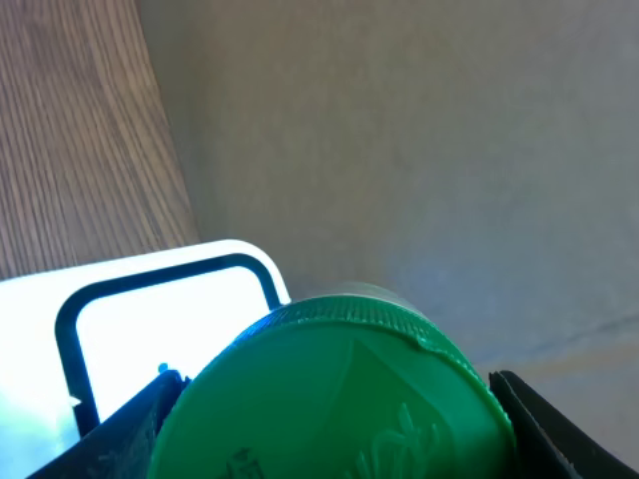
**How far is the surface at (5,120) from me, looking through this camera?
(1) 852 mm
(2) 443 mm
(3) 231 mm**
3

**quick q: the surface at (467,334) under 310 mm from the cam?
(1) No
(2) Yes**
2

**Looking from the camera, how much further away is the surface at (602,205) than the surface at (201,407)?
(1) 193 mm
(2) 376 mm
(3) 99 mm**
3

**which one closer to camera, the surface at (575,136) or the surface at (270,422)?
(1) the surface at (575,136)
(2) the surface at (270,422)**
2

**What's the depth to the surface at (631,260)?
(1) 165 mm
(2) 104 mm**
1

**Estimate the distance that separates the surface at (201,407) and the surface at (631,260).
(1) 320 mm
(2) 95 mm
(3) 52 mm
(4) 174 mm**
4

